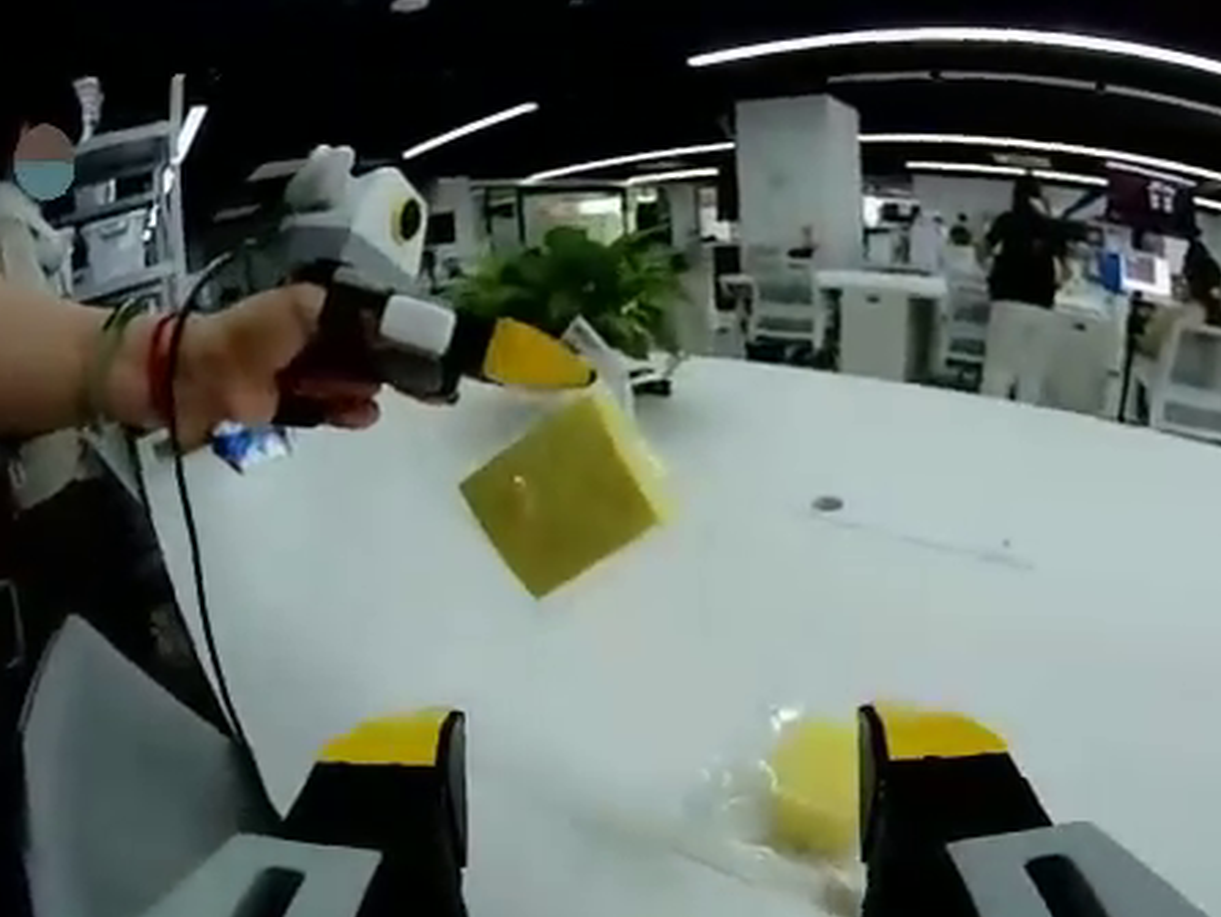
If a detector's box slid from the round yellow silicone block at pixel 811,759 onto the soft yellow silicone block at pixel 568,496 by mistake, did it slide left or right?
A: left
B: right
A
Which sits closer to the frame's left border: the round yellow silicone block at pixel 811,759 or the soft yellow silicone block at pixel 568,496?
A: the soft yellow silicone block
B: the round yellow silicone block
A
